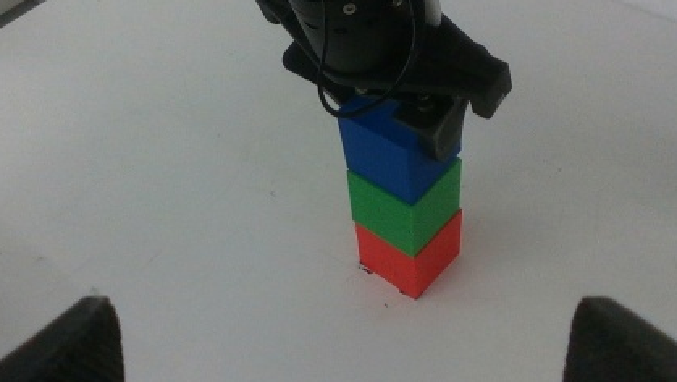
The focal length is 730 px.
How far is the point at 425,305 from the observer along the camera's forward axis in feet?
1.625

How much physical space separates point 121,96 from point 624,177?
42.7 cm

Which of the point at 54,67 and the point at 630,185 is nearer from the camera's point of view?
the point at 630,185

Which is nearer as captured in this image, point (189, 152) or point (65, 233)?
point (65, 233)

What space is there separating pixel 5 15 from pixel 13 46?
0.367 ft

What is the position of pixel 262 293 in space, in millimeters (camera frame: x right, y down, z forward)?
(-53, 71, 509)

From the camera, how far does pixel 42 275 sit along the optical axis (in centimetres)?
53.3

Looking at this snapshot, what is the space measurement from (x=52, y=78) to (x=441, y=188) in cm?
42.3

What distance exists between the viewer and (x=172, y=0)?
742 mm

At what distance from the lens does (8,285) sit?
0.530 m

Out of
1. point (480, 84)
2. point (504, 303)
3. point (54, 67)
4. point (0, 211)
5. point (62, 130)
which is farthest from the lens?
point (54, 67)

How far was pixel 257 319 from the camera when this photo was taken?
19.53 inches

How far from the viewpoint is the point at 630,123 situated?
59.2 centimetres

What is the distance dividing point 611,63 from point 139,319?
44.1 centimetres

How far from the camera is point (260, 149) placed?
0.598 m

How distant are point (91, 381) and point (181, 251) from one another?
1.451ft

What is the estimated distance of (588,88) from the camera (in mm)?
621

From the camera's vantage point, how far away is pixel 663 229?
524 mm

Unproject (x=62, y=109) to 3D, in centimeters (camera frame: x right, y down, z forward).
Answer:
(-25.1, -7.4, 64.9)

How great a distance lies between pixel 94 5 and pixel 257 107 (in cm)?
24.9

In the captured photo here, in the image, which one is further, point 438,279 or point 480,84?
point 438,279

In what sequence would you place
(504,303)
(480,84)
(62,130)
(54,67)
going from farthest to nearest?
(54,67) → (62,130) → (504,303) → (480,84)

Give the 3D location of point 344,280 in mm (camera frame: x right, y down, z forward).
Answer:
(4, 62, 511)
